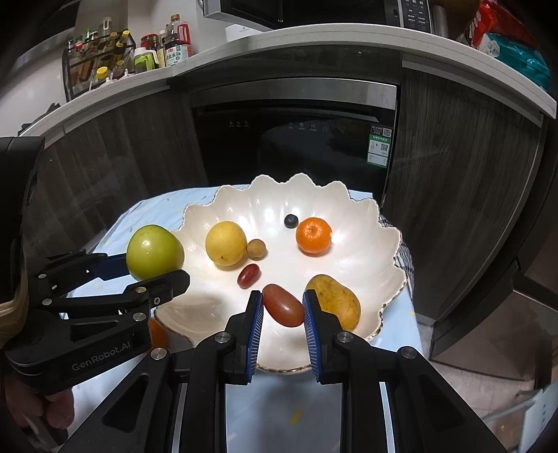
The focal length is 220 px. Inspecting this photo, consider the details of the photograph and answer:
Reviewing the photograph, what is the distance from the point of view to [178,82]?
19.16 inches

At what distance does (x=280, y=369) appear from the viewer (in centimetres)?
12.7

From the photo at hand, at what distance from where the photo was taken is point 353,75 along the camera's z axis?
0.301 m

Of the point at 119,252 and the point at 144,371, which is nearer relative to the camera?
the point at 144,371

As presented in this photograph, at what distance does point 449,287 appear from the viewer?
462 mm

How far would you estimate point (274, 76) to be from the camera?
1.233ft

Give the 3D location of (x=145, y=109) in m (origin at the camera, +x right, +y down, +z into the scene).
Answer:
(-0.407, -0.390, 0.456)

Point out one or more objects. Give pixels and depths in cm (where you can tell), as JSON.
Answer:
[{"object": "bottle", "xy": [178, 42]}, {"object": "mango", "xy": [337, 301], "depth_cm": 18.2}, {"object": "small brown fruit", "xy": [256, 248], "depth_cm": 27.5}, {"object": "tangerine", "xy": [313, 235], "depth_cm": 26.8}, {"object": "red oblong fruit", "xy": [283, 305], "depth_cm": 11.4}, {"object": "yellow citrus", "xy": [226, 243], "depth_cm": 25.2}]

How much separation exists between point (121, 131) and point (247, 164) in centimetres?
40.4

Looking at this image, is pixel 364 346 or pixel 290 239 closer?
pixel 364 346

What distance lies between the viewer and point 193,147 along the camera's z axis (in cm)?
65.6

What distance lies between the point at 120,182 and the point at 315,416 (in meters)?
0.693

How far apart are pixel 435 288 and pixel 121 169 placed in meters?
0.975

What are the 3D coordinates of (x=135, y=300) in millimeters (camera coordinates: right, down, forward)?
(-79, 32, 92)

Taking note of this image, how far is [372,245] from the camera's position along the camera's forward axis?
0.808 feet

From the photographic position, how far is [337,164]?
453 mm

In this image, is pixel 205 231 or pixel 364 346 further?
pixel 205 231

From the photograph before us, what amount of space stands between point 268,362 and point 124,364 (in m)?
0.193
